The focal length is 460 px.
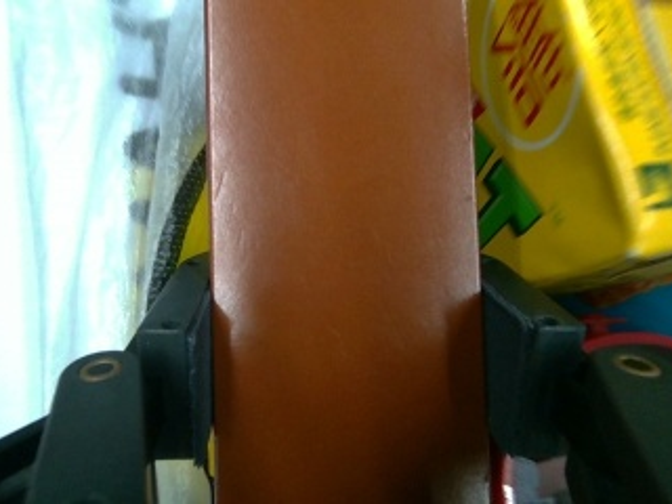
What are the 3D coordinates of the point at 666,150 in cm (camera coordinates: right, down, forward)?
(4.8, -1.5, 7.0)

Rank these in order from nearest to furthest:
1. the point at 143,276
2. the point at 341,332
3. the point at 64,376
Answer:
the point at 64,376 → the point at 341,332 → the point at 143,276

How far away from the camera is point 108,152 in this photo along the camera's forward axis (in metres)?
0.164

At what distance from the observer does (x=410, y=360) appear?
0.082 m

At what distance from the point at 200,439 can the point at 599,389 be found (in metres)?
0.060

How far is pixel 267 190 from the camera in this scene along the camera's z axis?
3.12 inches

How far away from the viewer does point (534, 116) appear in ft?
0.278

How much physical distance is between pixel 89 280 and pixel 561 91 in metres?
0.150

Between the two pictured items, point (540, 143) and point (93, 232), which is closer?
point (540, 143)

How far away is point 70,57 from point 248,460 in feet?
0.554

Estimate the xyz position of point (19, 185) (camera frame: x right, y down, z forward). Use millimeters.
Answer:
(-115, -24, 156)

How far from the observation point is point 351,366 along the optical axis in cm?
8.1

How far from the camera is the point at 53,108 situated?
16.4 centimetres

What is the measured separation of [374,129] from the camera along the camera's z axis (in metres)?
0.081

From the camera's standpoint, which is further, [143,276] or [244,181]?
[143,276]

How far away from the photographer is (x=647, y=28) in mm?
74

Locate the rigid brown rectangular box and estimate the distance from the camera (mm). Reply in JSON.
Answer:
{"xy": [337, 229], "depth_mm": 80}
